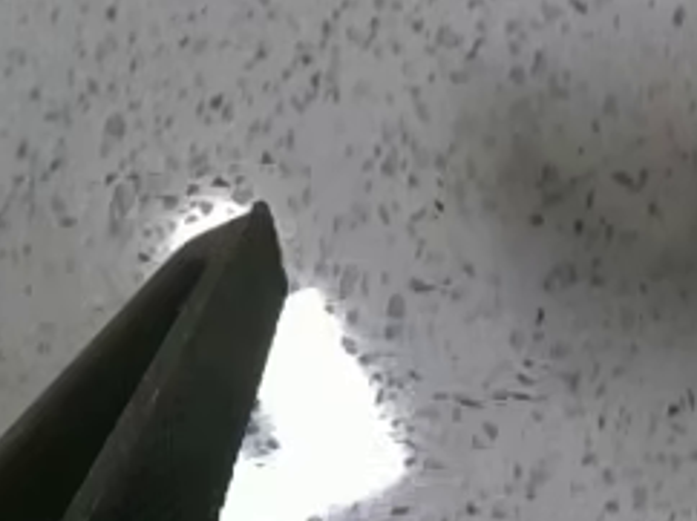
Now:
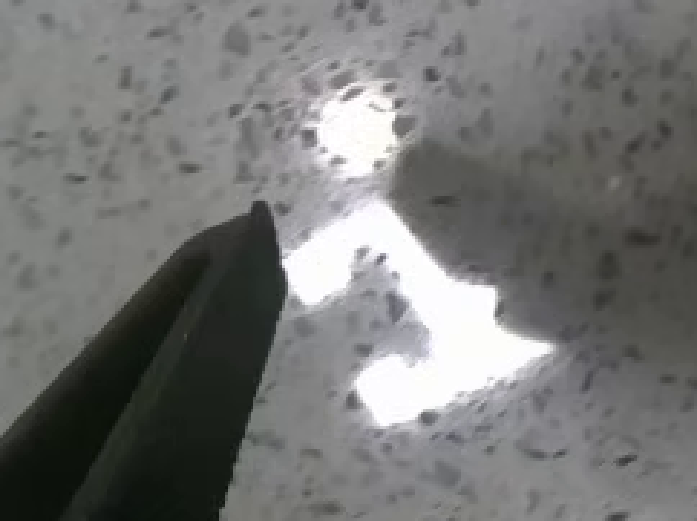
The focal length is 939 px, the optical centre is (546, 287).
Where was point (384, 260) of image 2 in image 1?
hidden
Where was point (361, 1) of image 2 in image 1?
[216, 102]
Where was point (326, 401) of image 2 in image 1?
hidden
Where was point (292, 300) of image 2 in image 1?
hidden
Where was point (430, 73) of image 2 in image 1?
[266, 158]
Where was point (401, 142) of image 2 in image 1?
[241, 208]
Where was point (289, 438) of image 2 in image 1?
hidden
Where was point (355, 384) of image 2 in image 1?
hidden
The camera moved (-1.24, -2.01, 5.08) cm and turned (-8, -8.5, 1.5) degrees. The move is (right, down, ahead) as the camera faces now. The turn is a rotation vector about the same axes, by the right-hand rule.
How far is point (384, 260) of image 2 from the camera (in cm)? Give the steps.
Same point in image 1: hidden, so can't triangulate
Estimated depth: about 15.7 cm
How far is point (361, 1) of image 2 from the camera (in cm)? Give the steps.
Same point in image 1: (216, 102)
Lens distortion: small
With the camera's turn undone = (216, 102) rotated by (8, 8.5, -1.5) degrees = (351, -21)
Shift in y = -21 - 1 = -22 px
Pixels from centre = -21 - 287 = -308 px
Depth = (focal length * move down - pixels from centre * move ahead) / shift = (939 * (-2.01) - (-308) * 5.08) / (-22) = (-1887.39 - (-1564.64)) / (-22) = -322.75 / (-22) = 14.7 cm
